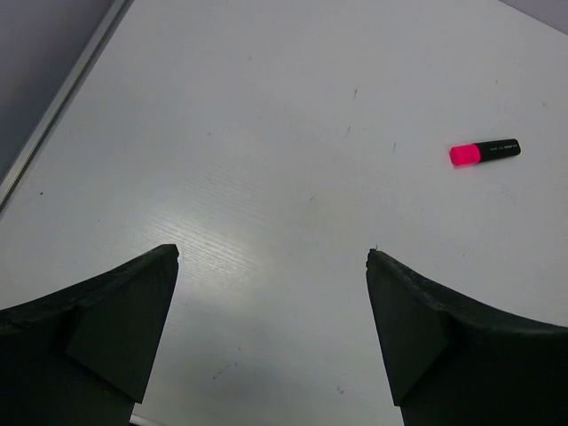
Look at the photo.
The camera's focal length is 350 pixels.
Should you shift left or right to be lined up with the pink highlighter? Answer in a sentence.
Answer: Horizontally, the pink highlighter is offset from the gripper to the right.
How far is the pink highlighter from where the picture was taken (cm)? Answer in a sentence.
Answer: The pink highlighter is at a depth of 44.6 centimetres.
